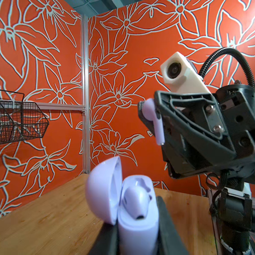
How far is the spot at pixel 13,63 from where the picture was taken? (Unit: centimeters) 59.0 cm
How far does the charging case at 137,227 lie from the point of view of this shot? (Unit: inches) 2.5 in
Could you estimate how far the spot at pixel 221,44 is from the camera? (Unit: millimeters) 617 mm
